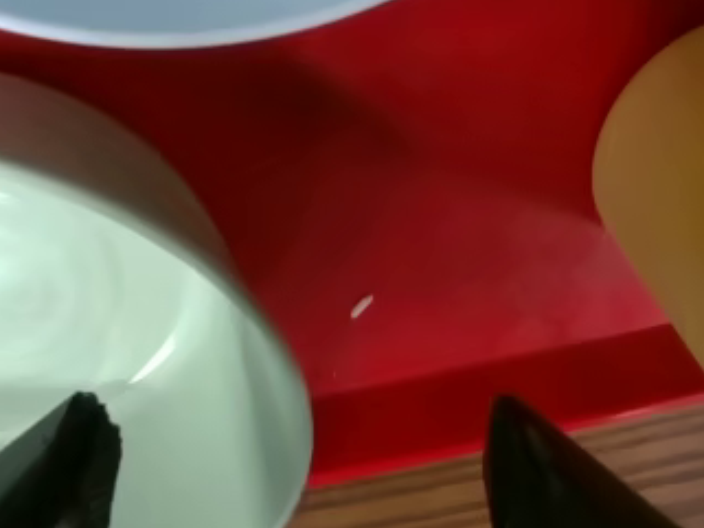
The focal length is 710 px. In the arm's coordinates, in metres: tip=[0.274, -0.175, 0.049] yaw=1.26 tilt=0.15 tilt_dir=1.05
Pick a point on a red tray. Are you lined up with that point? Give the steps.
Red tray: at (376, 141)
Going straight down, the gripper lands at: (257, 216)
Gap right in the picture ≈ 0.024 m
Gap up in the picture ≈ 0.015 m
Picture right, in the arm's axes = (cos(yaw), sin(yaw)) = (cos(1.26), sin(1.26)) = (0.306, 0.952)
Picture up, in the arm's axes = (-sin(yaw), cos(yaw)) = (-0.952, 0.306)
Move = gap right * picture right + gap up * picture up = 0.024 * (0.306, 0.952) + 0.015 * (-0.952, 0.306) = (-0.007, 0.027) m
Goal = tip + move = (0.274, -0.175) + (-0.007, 0.027) = (0.267, -0.148) m
Length of the move = sqrt((-0.007)^2 + 0.027^2) = 0.028 m
Lined up (within 0.02 m)? 0.028 >= 0.02, so no
